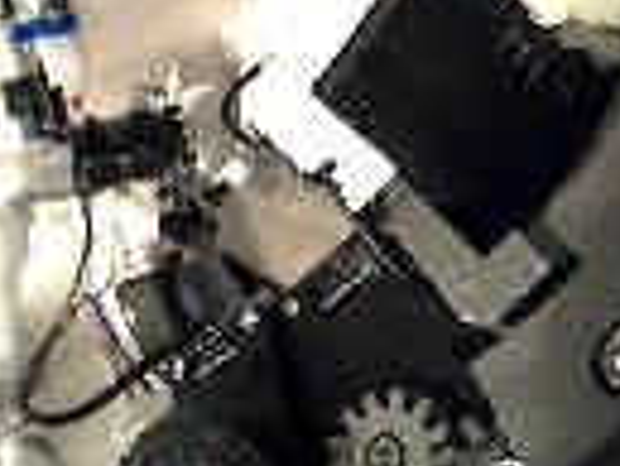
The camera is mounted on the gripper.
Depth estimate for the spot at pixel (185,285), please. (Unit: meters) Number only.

1.926

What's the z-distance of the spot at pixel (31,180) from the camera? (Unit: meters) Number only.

0.319

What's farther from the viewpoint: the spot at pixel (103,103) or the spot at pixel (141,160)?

spot at pixel (103,103)

